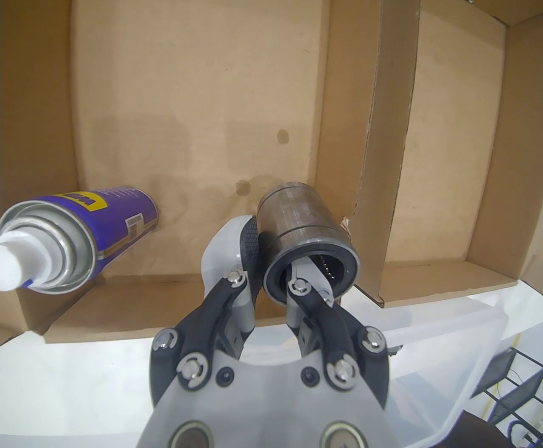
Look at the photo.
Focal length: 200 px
> I need to know: is the purple spray can seen at <97, 229> nearer the camera than the spot at <65, 324> is?
a. No
b. Yes
b
> What's the depth of the dark metal cylinder sleeve seen at <297, 220> in this frame?
a. 18 centimetres
b. 5 centimetres
c. 8 centimetres
d. 12 centimetres
d
> depth from camera for the spot at <134, 367>
a. 21 centimetres
b. 43 centimetres
a
